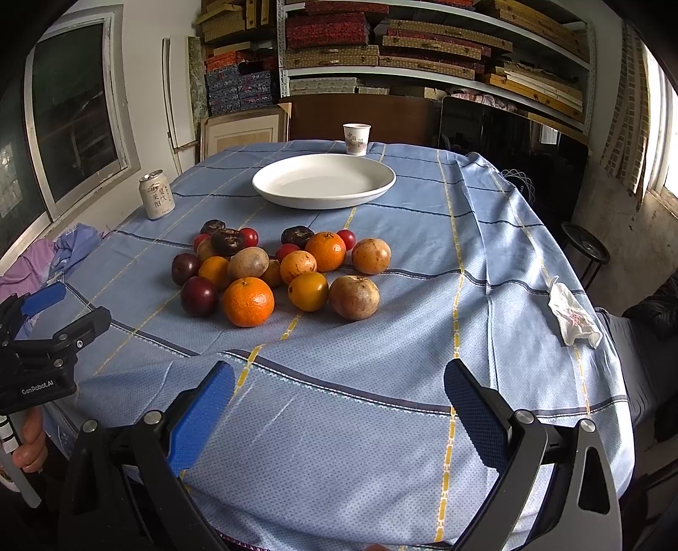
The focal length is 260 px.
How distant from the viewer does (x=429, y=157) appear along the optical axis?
654 mm

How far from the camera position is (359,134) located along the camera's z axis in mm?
594

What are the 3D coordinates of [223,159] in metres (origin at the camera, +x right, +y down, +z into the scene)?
(-0.356, -0.394, 0.667)

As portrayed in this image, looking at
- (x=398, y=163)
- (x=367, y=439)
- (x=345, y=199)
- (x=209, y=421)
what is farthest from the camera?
(x=398, y=163)

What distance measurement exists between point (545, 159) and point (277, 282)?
5.252 ft

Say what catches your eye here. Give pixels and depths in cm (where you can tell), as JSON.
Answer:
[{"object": "drink can", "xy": [157, 194], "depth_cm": 39.0}, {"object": "crumpled tissue", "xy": [572, 316]}, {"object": "paper cup", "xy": [356, 139], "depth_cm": 60.3}, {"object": "white empty plate", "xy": [323, 180], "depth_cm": 48.9}]

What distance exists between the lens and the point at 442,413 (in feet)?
0.551

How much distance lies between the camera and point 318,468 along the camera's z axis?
0.134 meters

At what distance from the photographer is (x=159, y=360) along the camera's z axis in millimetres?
185

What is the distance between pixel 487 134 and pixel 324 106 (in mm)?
921

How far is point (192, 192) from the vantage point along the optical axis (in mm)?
496

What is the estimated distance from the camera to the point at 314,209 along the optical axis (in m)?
0.378

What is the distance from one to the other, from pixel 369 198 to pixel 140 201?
1.478 m

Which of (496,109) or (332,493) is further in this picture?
(496,109)

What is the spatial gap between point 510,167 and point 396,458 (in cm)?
154.0

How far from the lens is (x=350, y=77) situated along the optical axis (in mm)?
1138

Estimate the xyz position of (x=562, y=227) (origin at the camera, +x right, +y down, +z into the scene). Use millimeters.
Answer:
(1266, -351, 1063)

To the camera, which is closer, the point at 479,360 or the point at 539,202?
the point at 479,360
